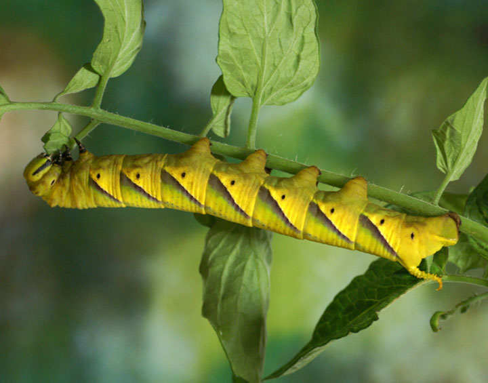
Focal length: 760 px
Input: Distance of the green leaf at (x=354, y=308) from the lens? A rough figure will do.
Output: ~20 cm
